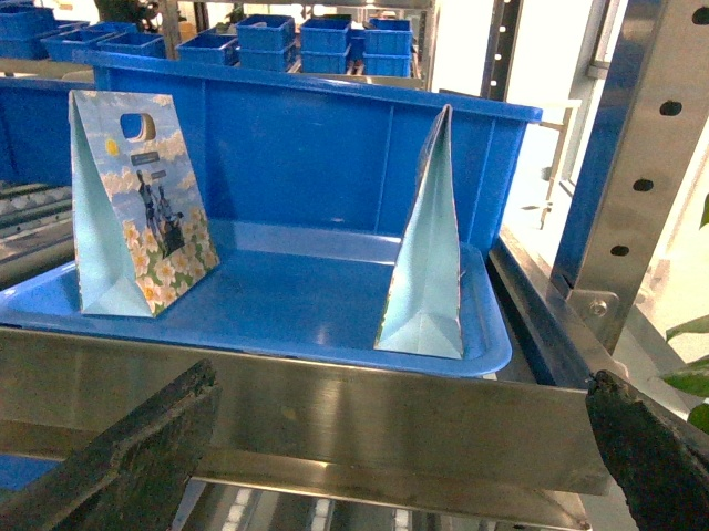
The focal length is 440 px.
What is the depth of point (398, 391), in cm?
23.2
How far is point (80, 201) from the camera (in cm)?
29.4
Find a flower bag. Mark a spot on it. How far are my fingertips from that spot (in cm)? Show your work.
Where the fingertips would meet: pixel (402, 374), depth ~ 10.1 cm
Flower bag: pixel (140, 206), depth ~ 32.2 cm
Ahead = object depth - fingertip depth = 32.2 - 10.1 = 22.1 cm
Right of the fingertips ~ -17.2 cm
Down from the fingertips ~ -7.3 cm
Total distance = sqrt(ahead**2 + right**2 + down**2) = sqrt(22.1**2 + (-17.2)**2 + (-7.3)**2) = 28.9 cm
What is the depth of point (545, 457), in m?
0.239
